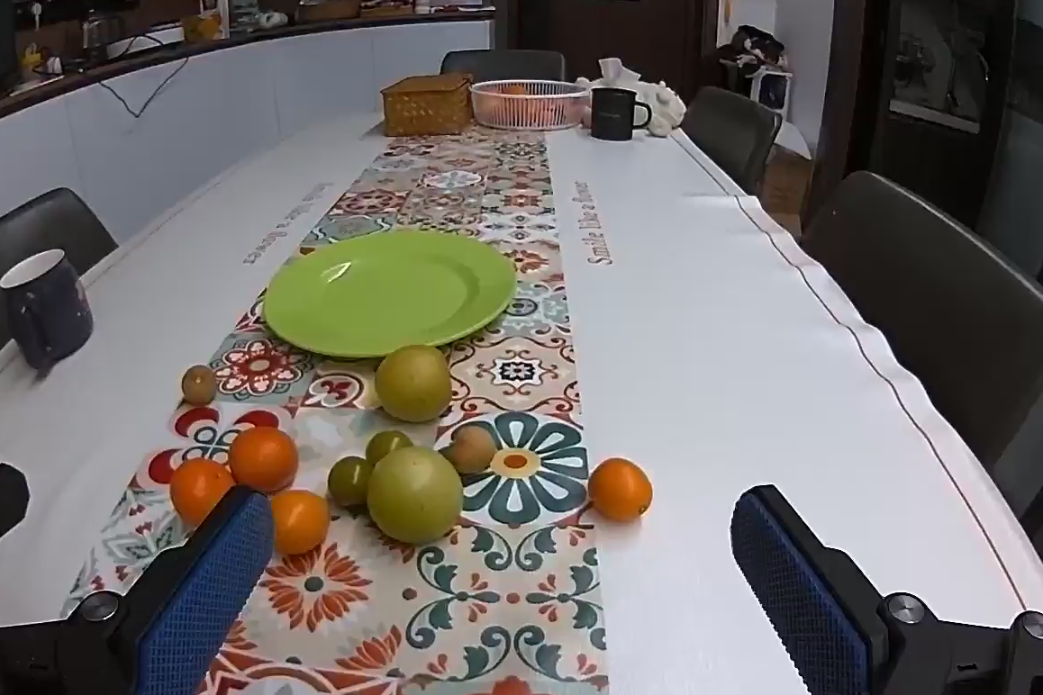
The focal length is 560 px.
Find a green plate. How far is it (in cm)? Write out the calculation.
Position in the image: (372, 294)
Opposite edges: (264, 316), (513, 269)
Span in the image = sqrt((513 - 264)^2 + (316 - 269)^2) = 253 px
Physical span ≈ 22.1 cm
Distance = focal length * physical span / span in the image = 560 * 22.1 / 253 = 48.9 cm
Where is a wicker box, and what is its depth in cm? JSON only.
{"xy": [432, 103], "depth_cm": 102.7}
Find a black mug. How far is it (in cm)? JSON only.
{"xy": [47, 307], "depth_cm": 37.8}
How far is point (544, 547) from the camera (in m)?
0.270
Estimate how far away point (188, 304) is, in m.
0.491
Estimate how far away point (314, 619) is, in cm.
22.9
